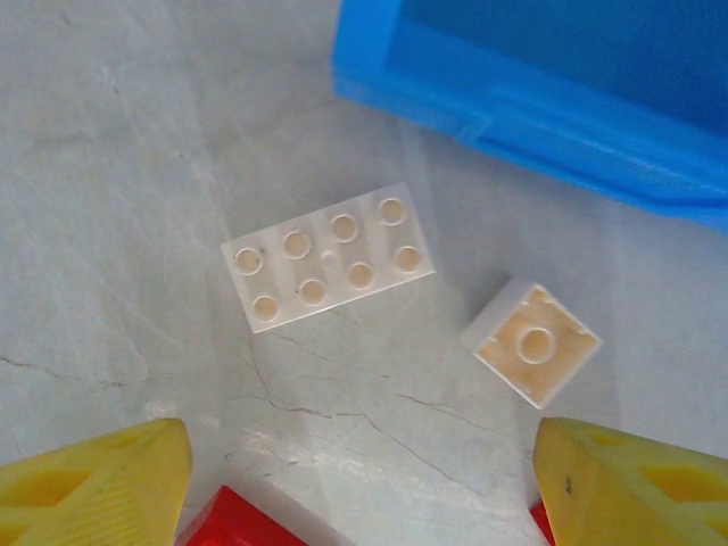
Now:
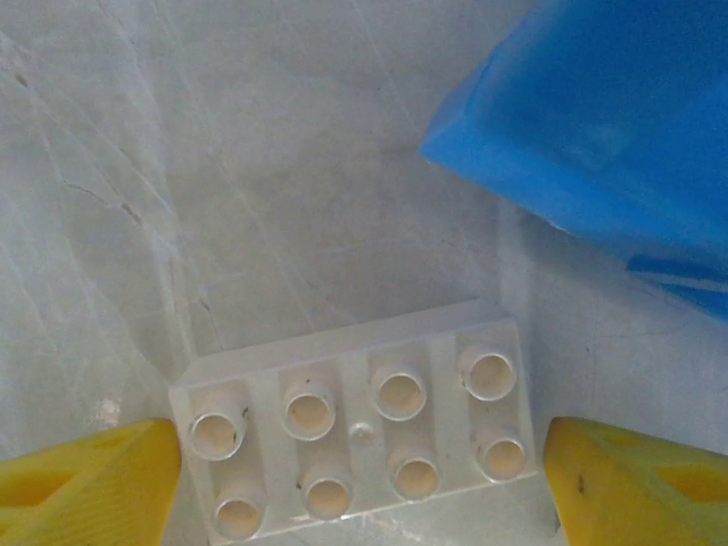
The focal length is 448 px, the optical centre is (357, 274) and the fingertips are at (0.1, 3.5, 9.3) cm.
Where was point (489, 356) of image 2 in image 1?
[390, 200]
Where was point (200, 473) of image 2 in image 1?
[241, 285]
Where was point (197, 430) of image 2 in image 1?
[237, 259]
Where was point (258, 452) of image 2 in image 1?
[272, 272]
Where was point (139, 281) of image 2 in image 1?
[195, 202]
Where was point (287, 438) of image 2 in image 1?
[286, 262]
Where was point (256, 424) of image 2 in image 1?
[269, 256]
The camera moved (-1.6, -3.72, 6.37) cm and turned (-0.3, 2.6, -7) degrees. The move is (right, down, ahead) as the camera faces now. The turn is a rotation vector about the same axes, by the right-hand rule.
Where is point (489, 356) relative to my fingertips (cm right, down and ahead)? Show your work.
Match in image 1: (390, 200)
Lens distortion: small
With the camera's turn undone = (390, 200) rotated by (0.3, -2.6, 7) degrees = (379, 201)
Shift in y = 201 − 356 = -155 px
Pixels from centre = 201 − 274 = -73 px
Depth = (focal length × move down − pixels from centre × move ahead) ÷ shift = (448 × (-3.72) − (-73) × 6.37) ÷ (-155) = (-1666.56 − (-465.01)) ÷ (-155) = -1201.55 ÷ (-155) = 7.8 cm
Right of the camera = (x − centre x) × depth ÷ focal length = (489 − 357) × 7.8 ÷ 448 = 2.3 cm
Down from the camera = (y − centre y) × depth ÷ focal length = (356 − 274) × 7.8 ÷ 448 = 1.4 cm
Offset = (right, down, depth) − fingertips = (2.3, 1.4, 7.8) − (0.1, 3.5, 9.3) = (2.2, -2.1, -1.5) cm
Between the fingers? no
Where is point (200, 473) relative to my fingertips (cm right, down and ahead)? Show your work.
Match in image 1: (241, 285)
Lens distortion: small
With the camera's turn undone = (241, 285) rotated by (0.3, -2.6, 7) degrees = (219, 267)
Shift in y = 267 − 473 = -206 px
Pixels from centre = 267 − 274 = -7 px
Depth = (focal length × move down − pixels from centre × move ahead) ÷ shift = (448 × (-3.72) − (-7) × 6.37) ÷ (-206) = (-1666.56 − (-44.59)) ÷ (-206) = -1621.97 ÷ (-206) = 7.9 cm
Right of the camera = (x − centre x) × depth ÷ focal length = (200 − 357) × 7.9 ÷ 448 = -2.8 cm
Down from the camera = (y − centre y) × depth ÷ focal length = (473 − 274) × 7.9 ÷ 448 = 3.5 cm
Offset = (right, down, depth) − fingertips = (-2.8, 3.5, 7.9) − (0.1, 3.5, 9.3) = (-2.9, 0.0, -1.4) cm
Between the fingers? maybe
